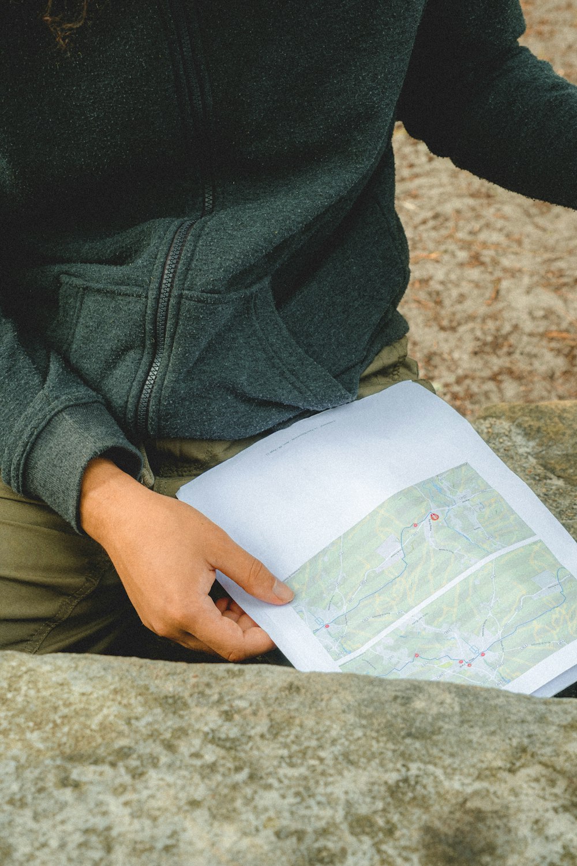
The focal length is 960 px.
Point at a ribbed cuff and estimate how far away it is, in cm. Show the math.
Pixel: (74, 455)
Endpoints: (29, 495), (113, 419)
Span in pixels = sqrt((113 - 29)^2 + (495 - 419)^2) = 113 px
True span ≈ 8.9 cm
Depth = focal length * true span / span in pixels = 960 * 8.9 / 113 = 75.6 cm
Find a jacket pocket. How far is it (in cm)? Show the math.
Pixel: (237, 370)
Endpoints: (164, 377), (322, 368)
Span in pixels = sqrt((322 - 164)^2 + (377 - 368)^2) = 158 px
True span ≈ 13.2 cm
Depth = focal length * true span / span in pixels = 960 * 13.2 / 158 = 80.2 cm
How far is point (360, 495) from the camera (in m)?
0.779
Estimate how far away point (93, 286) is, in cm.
78.5
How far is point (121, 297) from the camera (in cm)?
77.4
